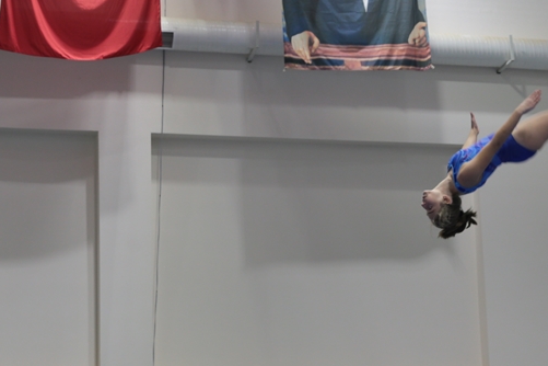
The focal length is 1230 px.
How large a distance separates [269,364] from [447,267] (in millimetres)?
2204

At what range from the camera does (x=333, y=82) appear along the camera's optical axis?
1301 centimetres

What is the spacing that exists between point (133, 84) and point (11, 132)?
130 centimetres

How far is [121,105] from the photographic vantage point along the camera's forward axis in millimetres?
12458

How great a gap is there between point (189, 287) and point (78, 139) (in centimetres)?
187

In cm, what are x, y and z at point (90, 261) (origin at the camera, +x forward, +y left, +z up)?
(1229, 182, -78)

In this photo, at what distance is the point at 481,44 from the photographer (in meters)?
13.0

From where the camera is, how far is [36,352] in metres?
12.0

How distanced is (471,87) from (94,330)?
4.79 m

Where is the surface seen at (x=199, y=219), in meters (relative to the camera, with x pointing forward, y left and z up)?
(12.59, 0.76, -0.38)

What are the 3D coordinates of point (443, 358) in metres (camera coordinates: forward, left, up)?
(12.83, -1.79, -1.86)

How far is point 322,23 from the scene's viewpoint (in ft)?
38.9

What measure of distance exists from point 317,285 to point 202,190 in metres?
1.54

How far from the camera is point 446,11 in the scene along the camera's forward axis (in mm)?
13336

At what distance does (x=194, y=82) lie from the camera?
1268 centimetres

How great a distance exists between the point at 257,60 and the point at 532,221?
11.1 ft

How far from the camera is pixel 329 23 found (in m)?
11.9

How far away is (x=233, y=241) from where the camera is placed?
12628 mm
